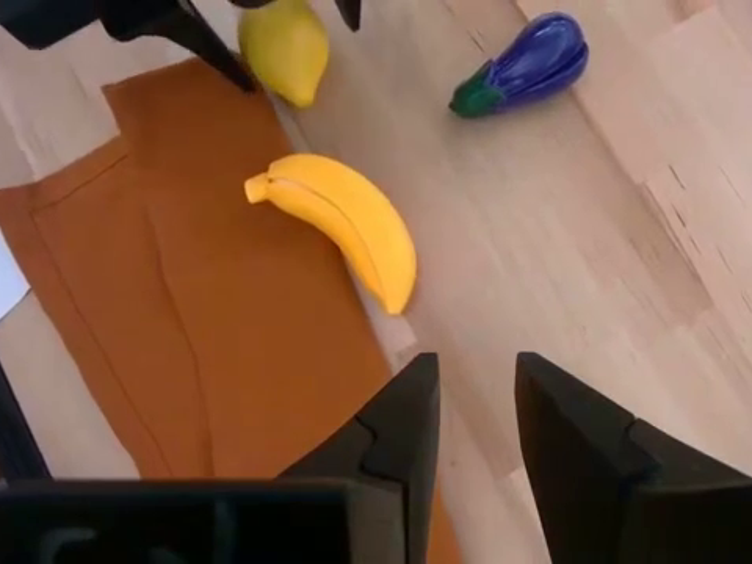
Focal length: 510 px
Relative to my fingers, the banana at (339, 220) is on my left.
The approach depth from the fingertips to the banana at (339, 220) is about 142 mm.
Relative to my fingers, the cloth at (191, 328) is on my left.
In the gripper frame, the vertical correction needed to align with the eggplant at (528, 63) is 71 mm up.
